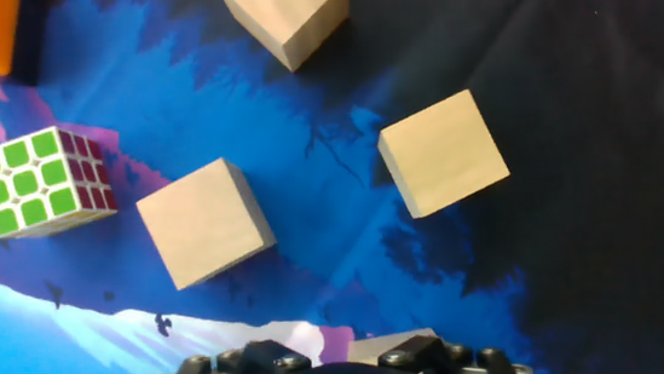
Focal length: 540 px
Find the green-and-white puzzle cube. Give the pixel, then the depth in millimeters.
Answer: (39, 182), 338 mm
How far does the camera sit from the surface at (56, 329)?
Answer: about 386 mm
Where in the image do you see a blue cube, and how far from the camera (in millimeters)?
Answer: no blue cube in view
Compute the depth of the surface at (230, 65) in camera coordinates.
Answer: about 395 mm
